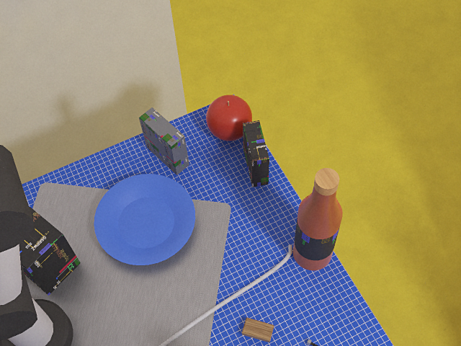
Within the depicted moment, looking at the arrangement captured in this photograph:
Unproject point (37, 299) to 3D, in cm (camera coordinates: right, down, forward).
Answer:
(-28.0, 18.3, 93.7)

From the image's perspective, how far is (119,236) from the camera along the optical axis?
3.325 ft

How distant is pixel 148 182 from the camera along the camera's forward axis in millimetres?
1049

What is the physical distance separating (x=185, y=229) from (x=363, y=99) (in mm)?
1033

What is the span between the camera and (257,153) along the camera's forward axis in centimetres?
99.3

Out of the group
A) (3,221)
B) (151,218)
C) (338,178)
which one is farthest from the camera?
(151,218)

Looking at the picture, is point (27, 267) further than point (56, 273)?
No

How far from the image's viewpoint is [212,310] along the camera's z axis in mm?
949

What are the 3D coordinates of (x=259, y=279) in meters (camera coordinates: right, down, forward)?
(0.044, 0.160, 0.971)

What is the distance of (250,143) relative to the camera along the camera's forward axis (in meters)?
1.00

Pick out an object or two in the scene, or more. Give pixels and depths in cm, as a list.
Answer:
- bottle [318,222]: 85.1 cm
- block [258,329]: 92.6 cm

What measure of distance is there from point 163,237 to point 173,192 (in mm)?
77

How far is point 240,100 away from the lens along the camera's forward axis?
106.4 centimetres

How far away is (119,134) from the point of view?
1.64 meters

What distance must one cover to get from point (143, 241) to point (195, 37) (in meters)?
1.14

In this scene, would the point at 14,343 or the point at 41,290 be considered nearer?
the point at 14,343

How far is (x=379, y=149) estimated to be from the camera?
1.79 metres

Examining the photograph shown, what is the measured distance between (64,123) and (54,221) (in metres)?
0.52
